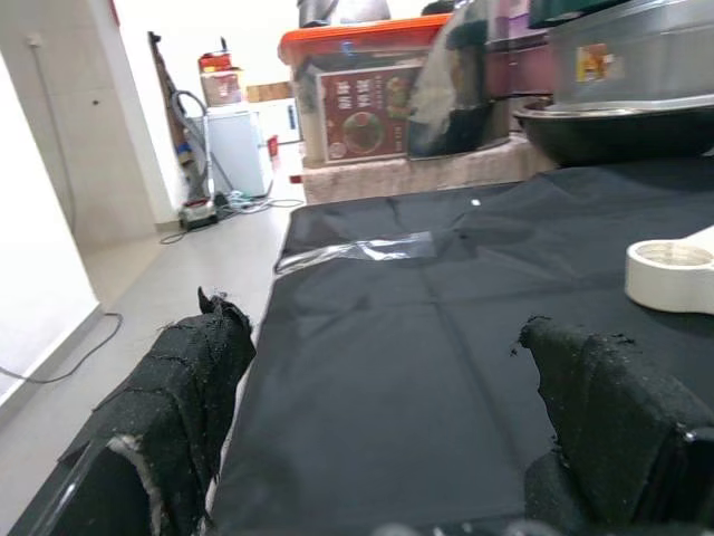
Q1. How far back from the lens is pixel (x=135, y=518) (millimeters)? Tell me briefly.
A1. Maybe 61 mm.

Q2. Would pixel (x=579, y=31) be farther from the viewpoint than pixel (x=403, y=419)? Return a boolean.
A2. true

Q3. Which has the lower depth value, pixel (x=643, y=118) or pixel (x=116, y=400)? Answer in a sentence.
A3. Pixel (x=116, y=400) is closer.

Q4. In this image, is pixel (x=589, y=360) over 200 mm away from the camera? Return a boolean.
A4. false

Q5. the depth at pixel (x=589, y=496) (millimeters)? Answer in a sentence.
A5. Its depth is about 79 mm.

Q6. Find the distance between pixel (x=116, y=400) and pixel (x=589, y=496). (in millimeters) Tell me briefly.
A6. approx 79 mm

Q7. How far is pixel (x=643, y=118) from pixel (x=135, y=518) (millimeters)? Tell me briefly.
A7. Roughly 742 mm in a straight line.

